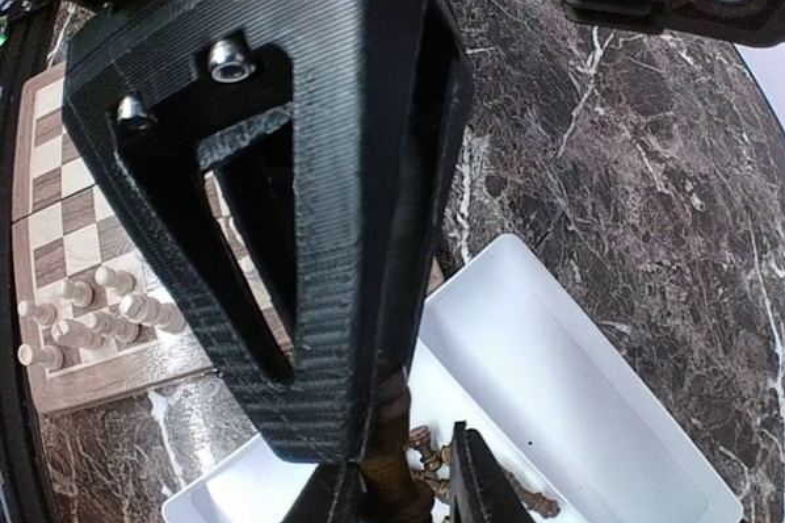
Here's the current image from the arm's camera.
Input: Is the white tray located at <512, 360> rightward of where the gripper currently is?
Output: Yes.
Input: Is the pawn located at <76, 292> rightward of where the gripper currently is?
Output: No.
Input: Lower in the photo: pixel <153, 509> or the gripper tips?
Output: In the photo, pixel <153, 509> appears lower than the gripper tips.
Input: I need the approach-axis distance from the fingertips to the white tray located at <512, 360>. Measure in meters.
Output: Something like 0.140 meters.
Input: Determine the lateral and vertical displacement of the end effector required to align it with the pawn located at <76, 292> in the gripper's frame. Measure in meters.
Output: Move the gripper 0.207 meters left and 0.050 meters down.
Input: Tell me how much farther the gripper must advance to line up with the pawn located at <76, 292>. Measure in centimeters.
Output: 12.1 centimeters from the fingertips.
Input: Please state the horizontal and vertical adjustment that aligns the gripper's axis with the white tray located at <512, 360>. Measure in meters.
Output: You'd move 0.064 meters right and 0.105 meters down.
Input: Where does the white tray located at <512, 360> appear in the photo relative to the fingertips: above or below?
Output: The white tray located at <512, 360> appears above the fingertips in the photo.
